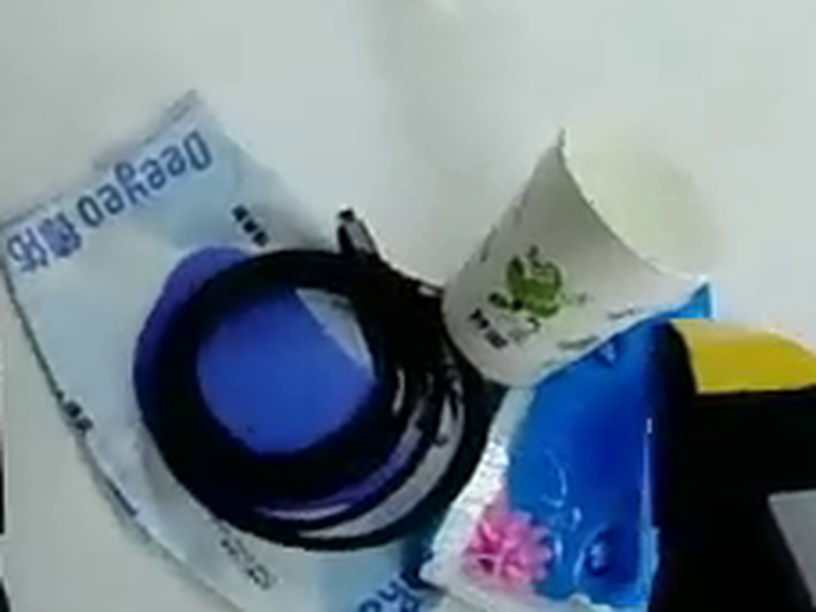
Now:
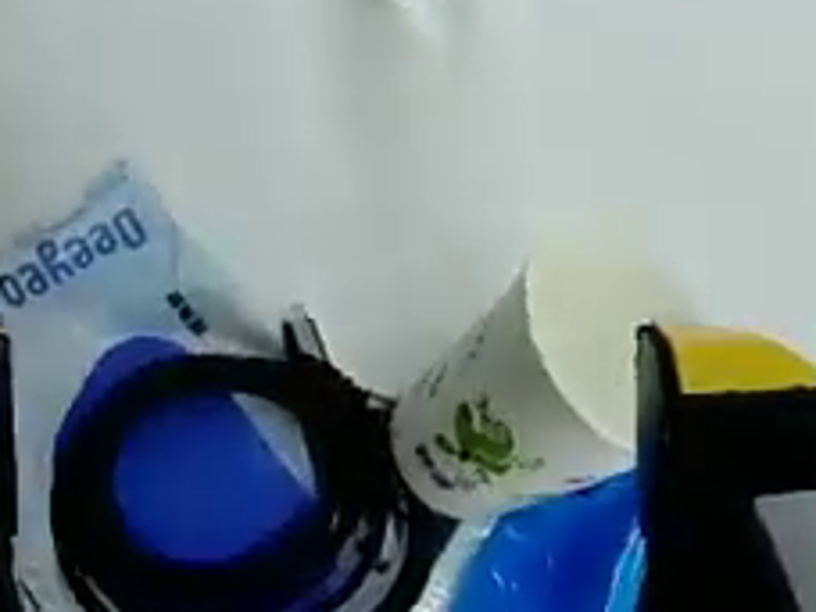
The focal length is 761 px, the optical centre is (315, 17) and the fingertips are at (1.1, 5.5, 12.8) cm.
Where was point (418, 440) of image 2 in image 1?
[472, 305]
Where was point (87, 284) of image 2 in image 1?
[160, 203]
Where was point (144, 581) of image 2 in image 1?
[228, 472]
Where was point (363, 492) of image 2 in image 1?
[421, 367]
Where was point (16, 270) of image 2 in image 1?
[95, 191]
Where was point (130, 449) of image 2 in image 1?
[209, 345]
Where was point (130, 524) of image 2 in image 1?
[213, 415]
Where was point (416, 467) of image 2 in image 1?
[471, 332]
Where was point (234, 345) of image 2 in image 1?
[296, 247]
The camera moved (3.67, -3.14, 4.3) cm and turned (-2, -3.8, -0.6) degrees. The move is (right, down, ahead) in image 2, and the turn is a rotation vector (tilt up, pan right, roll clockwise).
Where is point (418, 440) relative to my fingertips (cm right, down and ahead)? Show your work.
In image 1: (472, 305)
Lens distortion: too large to triangulate
Depth by eye ≈ 18.8 cm
Right of the camera ≈ 2.9 cm
Down from the camera ≈ 11.8 cm
Offset = (right, down, depth) − fingertips = (2.9, 11.8, 18.8) − (1.1, 5.5, 12.8) = (1.8, 6.3, 6.0) cm
Between the fingers? no
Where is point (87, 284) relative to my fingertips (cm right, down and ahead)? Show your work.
In image 1: (160, 203)
Lens distortion: too large to triangulate
Depth by eye ≈ 23.8 cm
Right of the camera ≈ -7.7 cm
Down from the camera ≈ 9.0 cm
Offset = (right, down, depth) − fingertips = (-7.7, 9.0, 23.8) − (1.1, 5.5, 12.8) = (-8.8, 3.5, 11.0) cm
Between the fingers? no
